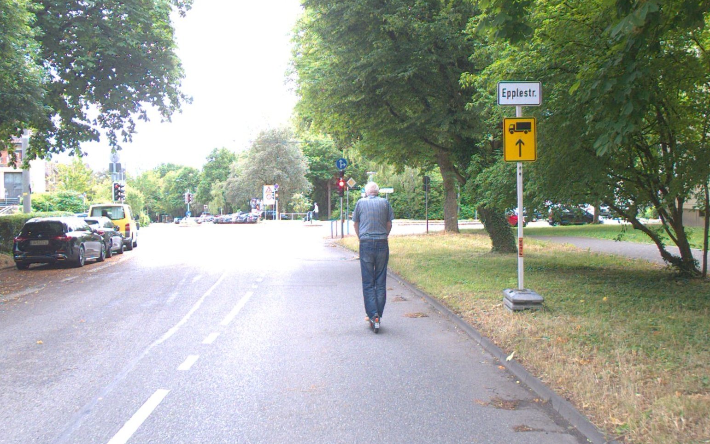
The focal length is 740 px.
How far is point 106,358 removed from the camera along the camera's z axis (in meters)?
7.69

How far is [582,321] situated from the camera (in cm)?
879

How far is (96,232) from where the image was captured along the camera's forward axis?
2378 centimetres

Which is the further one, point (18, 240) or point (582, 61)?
point (18, 240)

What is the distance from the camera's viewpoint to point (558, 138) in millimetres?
12512

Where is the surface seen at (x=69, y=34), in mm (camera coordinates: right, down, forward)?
(-8228, -5136, 21207)

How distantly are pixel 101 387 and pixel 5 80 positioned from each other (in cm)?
835

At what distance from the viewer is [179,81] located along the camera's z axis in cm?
2371

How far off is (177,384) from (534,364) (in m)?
3.34

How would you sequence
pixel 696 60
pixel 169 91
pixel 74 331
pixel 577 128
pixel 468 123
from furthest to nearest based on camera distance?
pixel 169 91 → pixel 468 123 → pixel 696 60 → pixel 577 128 → pixel 74 331

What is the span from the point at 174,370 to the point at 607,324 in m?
4.76

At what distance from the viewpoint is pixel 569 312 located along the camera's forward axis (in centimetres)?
972

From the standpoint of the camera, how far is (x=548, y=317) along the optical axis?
896 cm

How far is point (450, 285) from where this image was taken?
13883 mm

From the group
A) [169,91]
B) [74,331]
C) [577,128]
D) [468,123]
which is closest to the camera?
[74,331]

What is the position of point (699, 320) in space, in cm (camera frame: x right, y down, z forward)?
(391, 106, 854)

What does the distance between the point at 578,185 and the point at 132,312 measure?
7721mm

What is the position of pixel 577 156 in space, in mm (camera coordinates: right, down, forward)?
(3571, -1000, 11995)

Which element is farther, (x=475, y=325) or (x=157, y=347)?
(x=475, y=325)

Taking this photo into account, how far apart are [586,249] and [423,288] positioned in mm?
9105

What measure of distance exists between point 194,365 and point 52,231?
15262mm

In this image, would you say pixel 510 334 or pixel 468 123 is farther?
pixel 468 123

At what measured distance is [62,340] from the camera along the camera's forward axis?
9.05 meters
